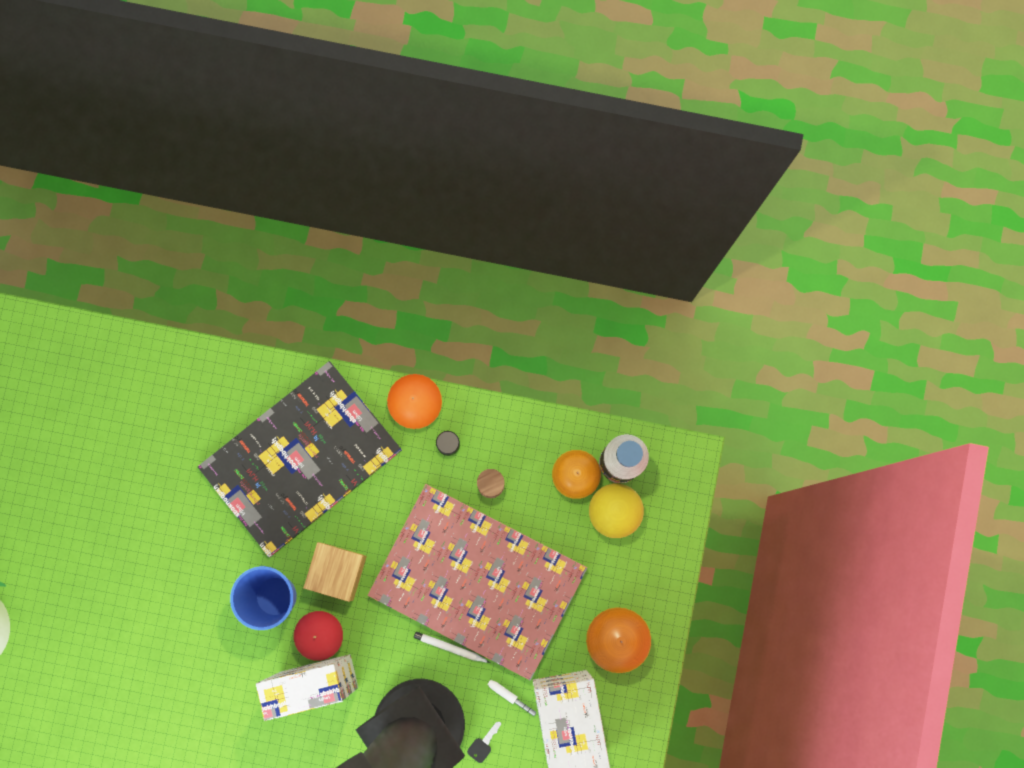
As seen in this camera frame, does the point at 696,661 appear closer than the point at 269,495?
No

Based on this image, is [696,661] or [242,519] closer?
[242,519]

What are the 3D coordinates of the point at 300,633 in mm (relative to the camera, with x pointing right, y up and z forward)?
(-253, -299, 1832)

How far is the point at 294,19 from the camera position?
2.935 m

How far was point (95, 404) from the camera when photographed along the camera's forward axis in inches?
75.33

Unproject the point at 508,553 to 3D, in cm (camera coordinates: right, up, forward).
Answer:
(-0.4, -20.8, 187.5)

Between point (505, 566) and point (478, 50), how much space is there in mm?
1365

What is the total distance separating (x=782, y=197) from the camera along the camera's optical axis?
9.513 feet

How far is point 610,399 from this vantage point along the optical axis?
2.852 metres

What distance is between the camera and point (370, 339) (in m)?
2.863

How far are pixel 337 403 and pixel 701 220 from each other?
26.00 inches

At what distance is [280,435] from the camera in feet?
6.224

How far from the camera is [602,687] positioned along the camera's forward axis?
1.876 metres

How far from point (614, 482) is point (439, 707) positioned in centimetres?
34.8

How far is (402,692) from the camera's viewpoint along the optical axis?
1839 millimetres

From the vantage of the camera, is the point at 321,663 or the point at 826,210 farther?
the point at 826,210

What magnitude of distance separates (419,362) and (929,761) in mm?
1486
